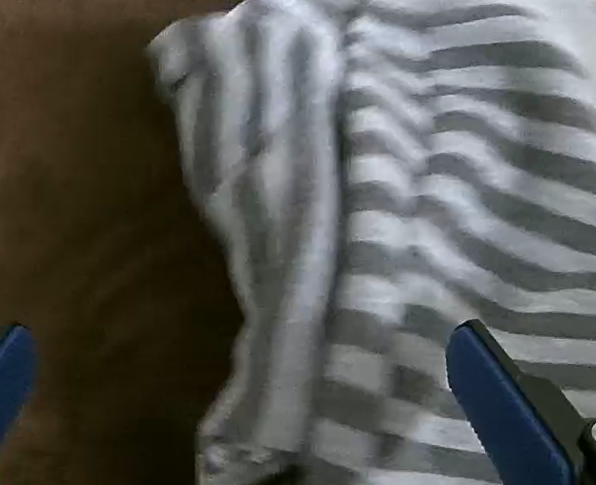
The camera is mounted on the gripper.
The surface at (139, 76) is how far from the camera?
7.2 inches.
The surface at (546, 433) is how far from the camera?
3.0 inches.
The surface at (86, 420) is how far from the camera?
5.6 inches.
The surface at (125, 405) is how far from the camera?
5.8 inches.
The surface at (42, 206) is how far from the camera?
6.2 inches.
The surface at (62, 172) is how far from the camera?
6.4 inches.
